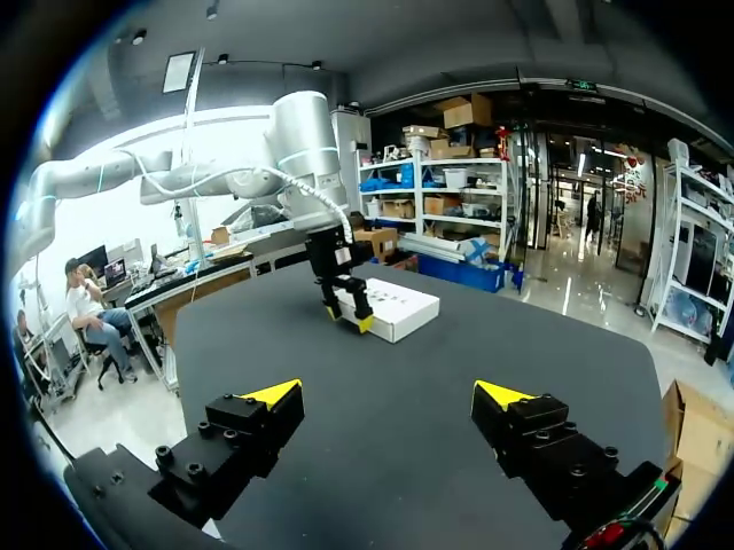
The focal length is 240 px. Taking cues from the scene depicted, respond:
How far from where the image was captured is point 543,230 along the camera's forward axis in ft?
12.806

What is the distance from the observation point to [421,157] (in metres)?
2.751

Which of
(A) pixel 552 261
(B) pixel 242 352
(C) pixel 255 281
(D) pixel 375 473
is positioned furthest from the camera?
(A) pixel 552 261

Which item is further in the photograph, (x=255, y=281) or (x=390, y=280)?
(x=255, y=281)

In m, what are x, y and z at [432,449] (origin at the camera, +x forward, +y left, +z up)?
(0.231, -0.056, -0.180)

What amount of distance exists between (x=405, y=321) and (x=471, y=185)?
105.82 inches

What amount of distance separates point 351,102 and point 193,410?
433.8cm

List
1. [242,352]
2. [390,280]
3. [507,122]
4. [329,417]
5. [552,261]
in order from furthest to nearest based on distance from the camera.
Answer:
1. [552,261]
2. [507,122]
3. [390,280]
4. [242,352]
5. [329,417]

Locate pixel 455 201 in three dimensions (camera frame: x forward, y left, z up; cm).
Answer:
(284.6, -91.8, 118.0)

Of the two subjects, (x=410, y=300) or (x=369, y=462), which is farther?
(x=410, y=300)

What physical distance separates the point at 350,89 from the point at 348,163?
1.294m

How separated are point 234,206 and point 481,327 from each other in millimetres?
3229

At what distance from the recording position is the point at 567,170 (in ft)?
13.292

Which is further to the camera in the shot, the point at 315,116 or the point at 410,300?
the point at 410,300

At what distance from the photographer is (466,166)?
2496 millimetres

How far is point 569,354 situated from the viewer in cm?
34.4

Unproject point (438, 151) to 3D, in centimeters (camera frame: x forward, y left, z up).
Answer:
(251.8, -66.0, 171.4)

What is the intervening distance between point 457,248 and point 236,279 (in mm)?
2119

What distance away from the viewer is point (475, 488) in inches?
6.87

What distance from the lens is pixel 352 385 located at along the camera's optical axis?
0.339 metres

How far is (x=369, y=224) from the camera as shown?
260.6cm

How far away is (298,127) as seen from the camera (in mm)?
289

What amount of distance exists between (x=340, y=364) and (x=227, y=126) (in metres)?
3.624
